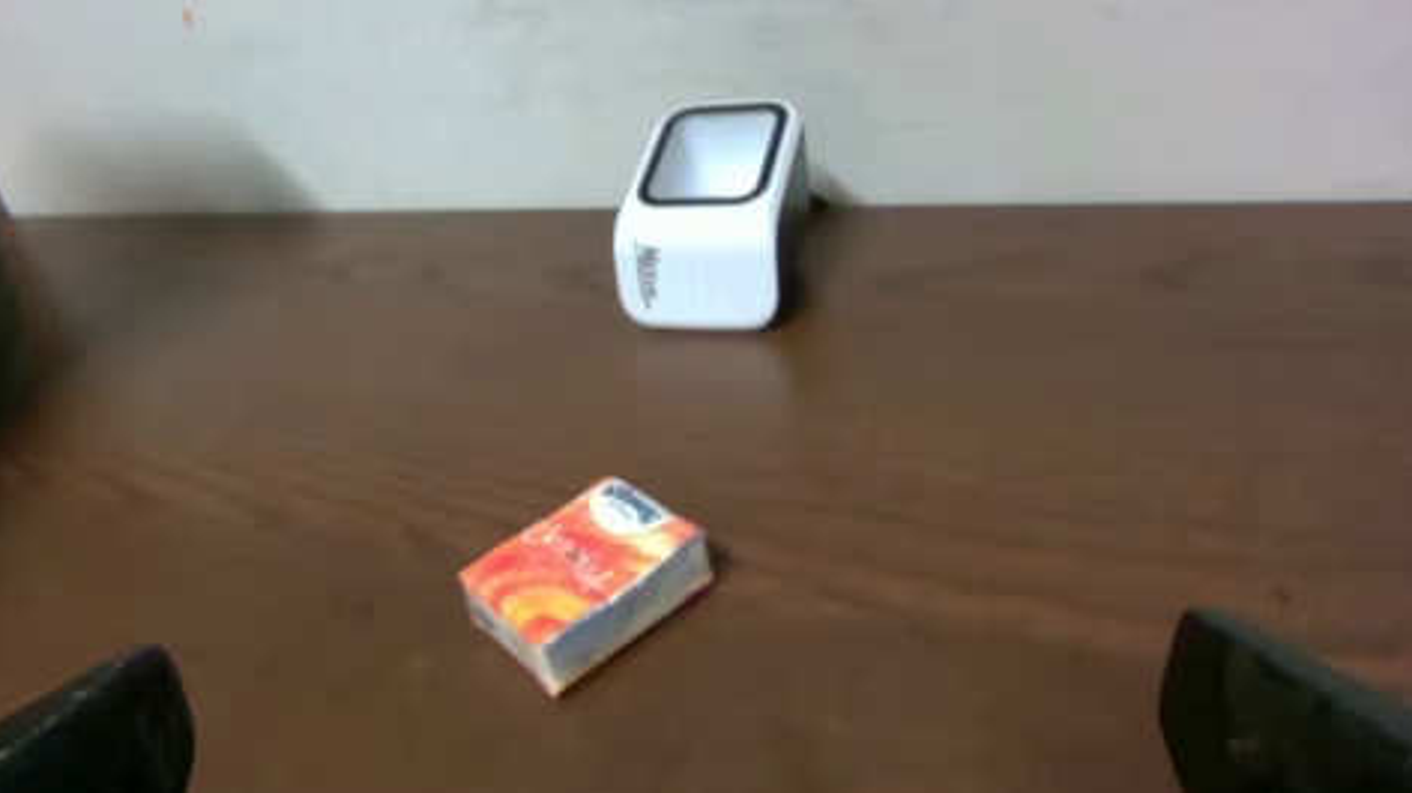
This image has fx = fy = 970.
Prompt: How broad is the orange box? (Unit: cm) Roughly is fine. Reply in plain English.
Response: Edge to edge, the orange box spans 7 cm.

